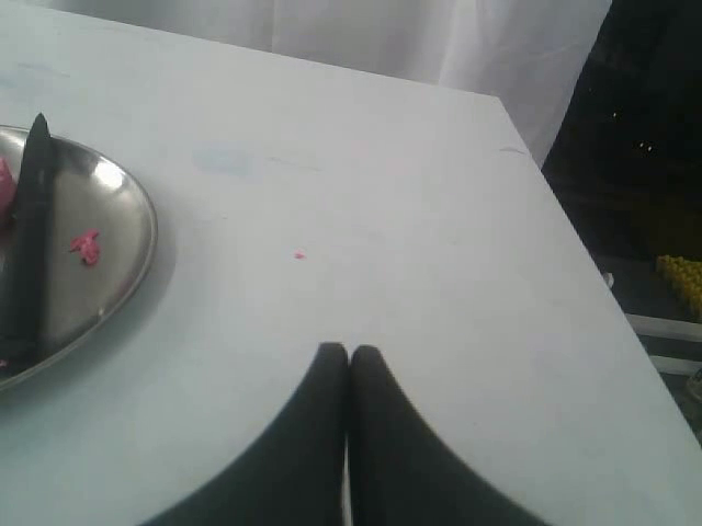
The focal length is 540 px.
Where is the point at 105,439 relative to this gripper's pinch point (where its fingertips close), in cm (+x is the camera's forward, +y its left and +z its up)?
(14.5, 11.8, -6.6)

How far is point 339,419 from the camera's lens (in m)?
0.085

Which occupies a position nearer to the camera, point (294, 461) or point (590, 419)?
point (294, 461)

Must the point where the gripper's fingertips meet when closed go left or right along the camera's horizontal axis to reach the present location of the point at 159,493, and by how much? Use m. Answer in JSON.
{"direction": "left", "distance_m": 0.086}

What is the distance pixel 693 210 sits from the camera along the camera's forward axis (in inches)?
82.81

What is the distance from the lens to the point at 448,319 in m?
0.372

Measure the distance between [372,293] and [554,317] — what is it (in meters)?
0.134

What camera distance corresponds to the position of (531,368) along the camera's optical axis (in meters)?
0.349

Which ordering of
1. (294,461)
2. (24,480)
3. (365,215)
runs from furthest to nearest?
(365,215)
(24,480)
(294,461)

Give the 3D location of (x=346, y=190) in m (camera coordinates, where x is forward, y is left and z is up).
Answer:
(0.483, 0.003, 0.043)

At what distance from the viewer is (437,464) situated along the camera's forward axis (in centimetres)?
7.3

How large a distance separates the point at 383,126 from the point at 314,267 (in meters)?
0.262

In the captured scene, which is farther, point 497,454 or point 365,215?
point 365,215

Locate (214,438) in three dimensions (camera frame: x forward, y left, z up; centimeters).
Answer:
(27.5, 6.8, -10.1)

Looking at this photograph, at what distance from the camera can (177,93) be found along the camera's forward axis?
576mm

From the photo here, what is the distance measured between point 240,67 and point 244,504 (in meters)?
0.659

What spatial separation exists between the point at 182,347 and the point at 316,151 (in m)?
0.267

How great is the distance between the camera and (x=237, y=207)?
17.11 inches

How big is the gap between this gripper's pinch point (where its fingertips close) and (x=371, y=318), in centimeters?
24.2

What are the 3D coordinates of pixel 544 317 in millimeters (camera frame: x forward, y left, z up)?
(391, -140, -57)

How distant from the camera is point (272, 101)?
60.2 cm

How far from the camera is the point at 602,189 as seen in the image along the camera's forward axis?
81.67 inches

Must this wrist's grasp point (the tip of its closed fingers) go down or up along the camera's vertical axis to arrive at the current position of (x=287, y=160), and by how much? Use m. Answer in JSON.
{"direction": "up", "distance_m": 0.105}

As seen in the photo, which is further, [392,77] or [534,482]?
[392,77]

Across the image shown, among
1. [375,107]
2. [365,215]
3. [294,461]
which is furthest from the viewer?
[375,107]

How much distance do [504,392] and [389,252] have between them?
0.454 ft

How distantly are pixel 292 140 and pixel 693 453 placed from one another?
406 millimetres
